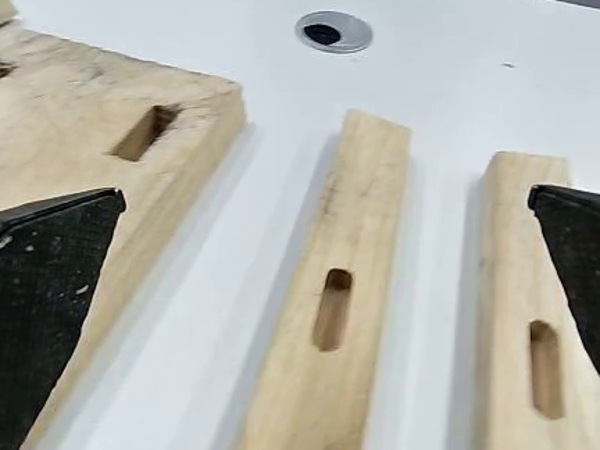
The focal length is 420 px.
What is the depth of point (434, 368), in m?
0.16
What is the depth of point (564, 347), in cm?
14.5
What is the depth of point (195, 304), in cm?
16.5
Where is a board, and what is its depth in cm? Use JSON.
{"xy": [303, 424], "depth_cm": 12.2}
